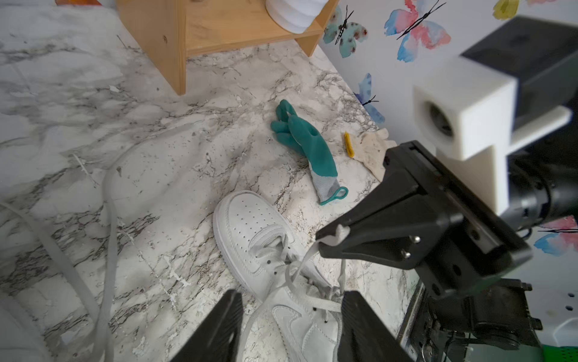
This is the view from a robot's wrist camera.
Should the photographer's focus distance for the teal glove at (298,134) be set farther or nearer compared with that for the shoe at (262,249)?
farther
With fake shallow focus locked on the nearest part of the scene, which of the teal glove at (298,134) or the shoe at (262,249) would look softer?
the teal glove
